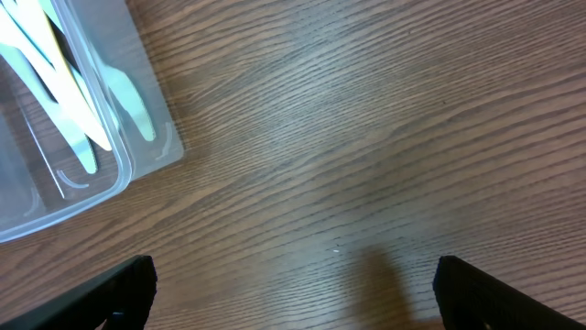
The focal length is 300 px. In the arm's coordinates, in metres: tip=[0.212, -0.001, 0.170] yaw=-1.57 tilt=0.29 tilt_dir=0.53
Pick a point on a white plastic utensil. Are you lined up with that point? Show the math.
White plastic utensil: pixel (66, 92)
Spot straight below the gripper: (321, 167)
Offset right in the picture ~ -0.253 m
Offset up in the picture ~ 0.068 m
Picture right, in the arm's axes = (cos(yaw), sin(yaw)) = (cos(-1.57), sin(-1.57)) = (0.001, -1.000)
Picture up, in the arm's axes = (-sin(yaw), cos(yaw)) = (1.000, 0.001)
Move = offset right * picture right + offset up * picture up = -0.253 * (0.001, -1.000) + 0.068 * (1.000, 0.001) = (0.068, 0.253) m
New position = tip + move = (0.212, -0.001) + (0.068, 0.253) = (0.280, 0.252) m
Length of the move = sqrt(0.068**2 + 0.253**2) = 0.262 m
Lined up (within 0.02 m)? 0.262 >= 0.02, so no
